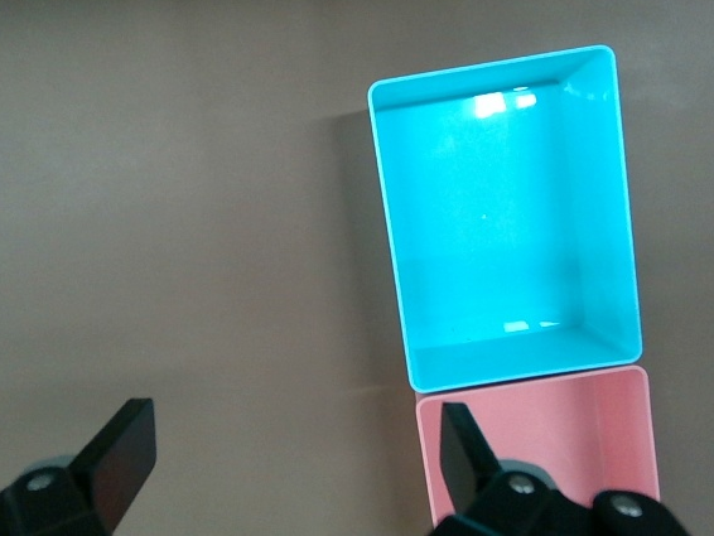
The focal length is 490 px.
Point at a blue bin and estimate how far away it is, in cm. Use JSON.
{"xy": [501, 163], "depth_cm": 57.5}
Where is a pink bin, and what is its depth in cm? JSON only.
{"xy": [579, 425], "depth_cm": 60.0}
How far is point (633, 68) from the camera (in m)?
0.560
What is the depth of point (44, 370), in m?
0.614
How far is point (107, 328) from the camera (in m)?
0.607
